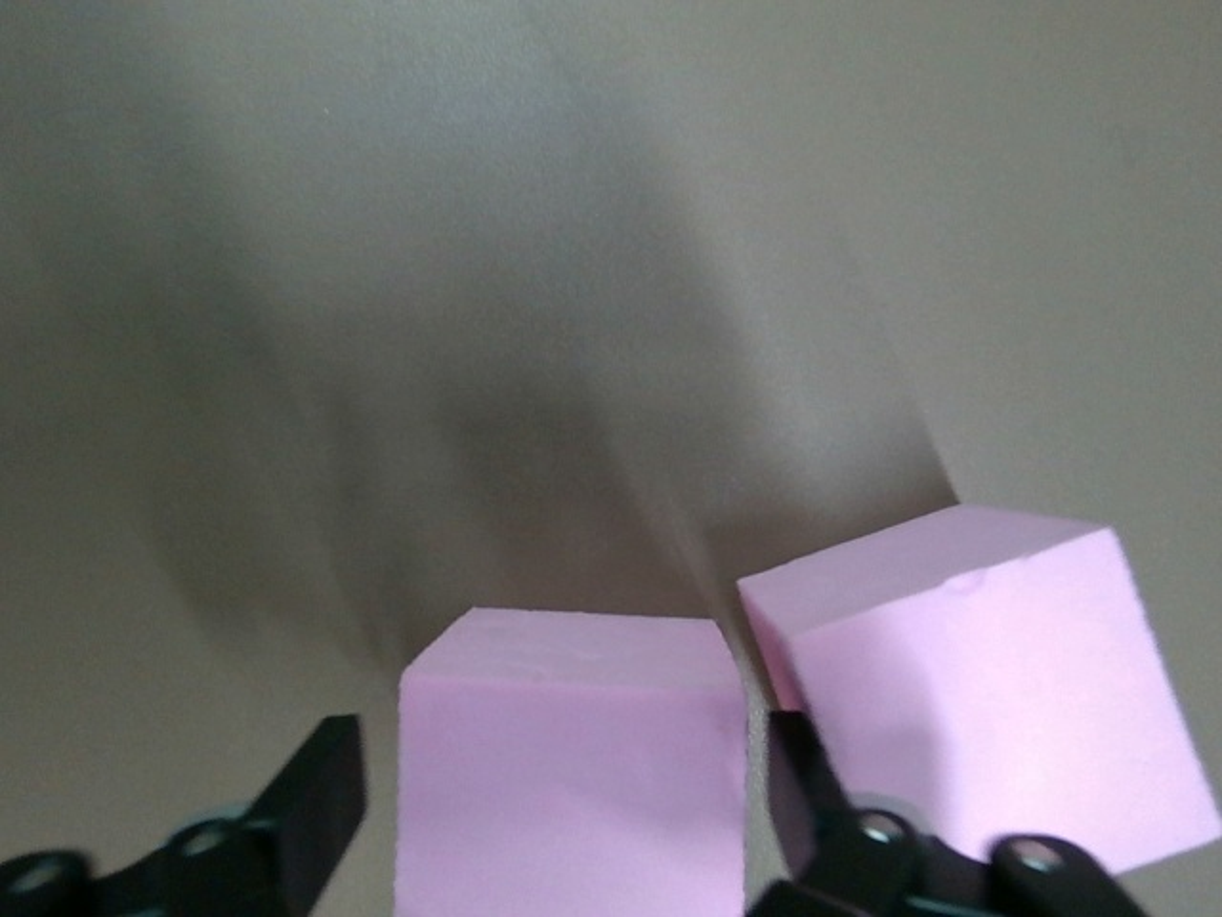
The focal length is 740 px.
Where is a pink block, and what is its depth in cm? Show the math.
Position in the image: (969, 654)
Edges: (833, 761), (1155, 646)
Apparent size = √((1155 - 833)² + (761 - 646)²) = 342 px
Actual size ≈ 5.8 cm
Distance = focal length × actual size / apparent size = 740 × 5.8 / 342 = 12.5 cm
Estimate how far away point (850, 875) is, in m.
0.10
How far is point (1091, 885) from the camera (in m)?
0.09
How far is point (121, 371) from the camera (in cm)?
19.0
